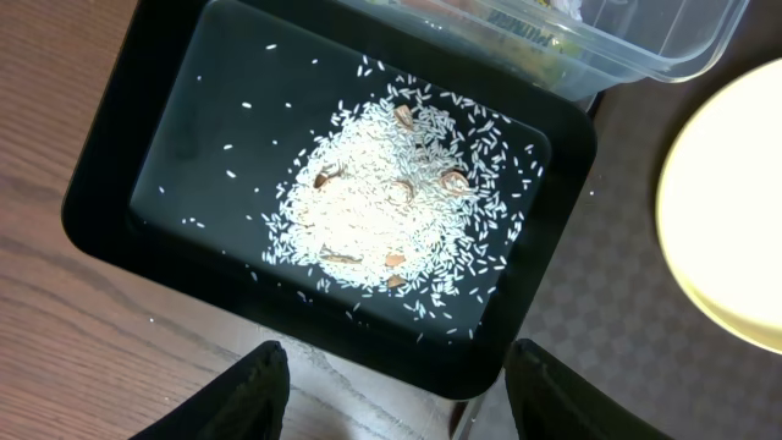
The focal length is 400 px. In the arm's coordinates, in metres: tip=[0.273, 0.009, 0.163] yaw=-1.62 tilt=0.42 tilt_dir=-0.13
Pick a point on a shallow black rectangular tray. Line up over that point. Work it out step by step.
Shallow black rectangular tray: at (455, 370)
Where the gripper would land: (383, 262)
Error right in the picture: about 0.048 m
Error up in the picture: about -0.070 m
Picture right, in the arm's axes = (cos(yaw), sin(yaw)) = (cos(-1.62), sin(-1.62)) = (-0.049, -0.999)
Picture up, in the arm's axes = (-sin(yaw), cos(yaw)) = (0.999, -0.049)
Move = error right * picture right + error up * picture up = 0.048 * (-0.049, -0.999) + (-0.070) * (0.999, -0.049) = (-0.072, -0.045) m
New position = tip + move = (0.273, 0.009) + (-0.072, -0.045) = (0.201, -0.036) m
Length of the move = sqrt((-0.072)^2 + (-0.045)^2) = 0.085 m
Already lined up (within 0.02 m)? 0.085 >= 0.02, so no
